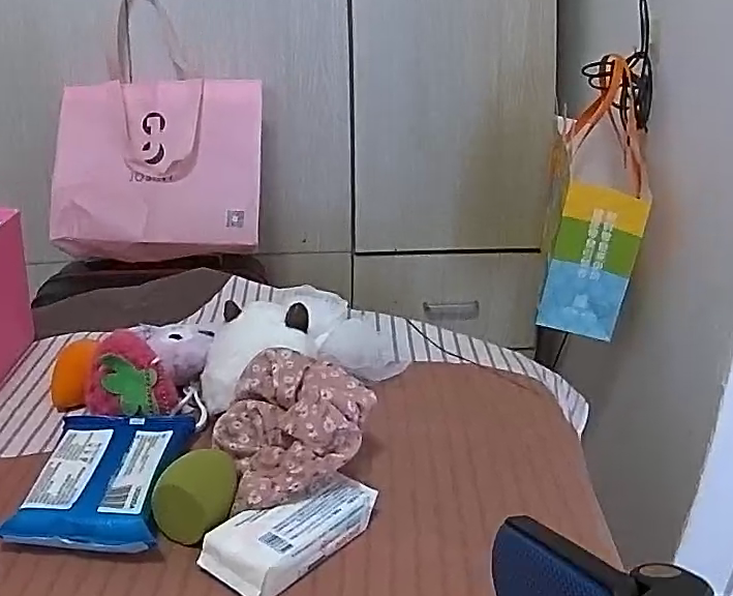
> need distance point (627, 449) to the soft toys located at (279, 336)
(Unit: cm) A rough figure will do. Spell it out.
sixty-six centimetres
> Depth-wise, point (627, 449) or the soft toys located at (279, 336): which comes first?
the soft toys located at (279, 336)
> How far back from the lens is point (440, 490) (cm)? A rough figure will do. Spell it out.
forty-three centimetres
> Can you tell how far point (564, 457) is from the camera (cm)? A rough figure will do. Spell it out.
forty-seven centimetres
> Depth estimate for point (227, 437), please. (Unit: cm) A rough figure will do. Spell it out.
forty-one centimetres
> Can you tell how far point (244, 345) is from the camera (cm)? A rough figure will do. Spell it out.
forty-six centimetres
